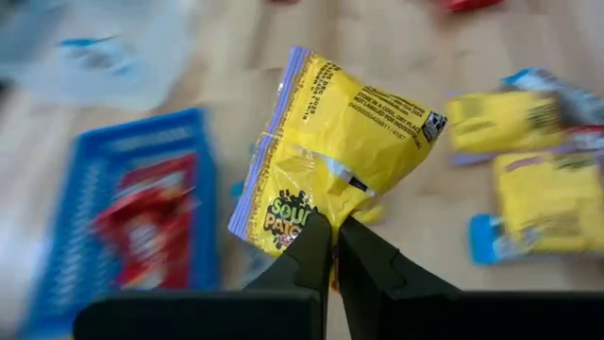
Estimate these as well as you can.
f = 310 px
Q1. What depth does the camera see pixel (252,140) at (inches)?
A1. 11.4

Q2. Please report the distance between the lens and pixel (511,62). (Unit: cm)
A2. 28.5

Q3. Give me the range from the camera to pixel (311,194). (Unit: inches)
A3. 4.1

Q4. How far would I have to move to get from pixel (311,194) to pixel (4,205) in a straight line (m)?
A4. 0.361

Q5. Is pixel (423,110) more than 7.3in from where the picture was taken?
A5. no

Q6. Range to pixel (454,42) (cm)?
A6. 30.7

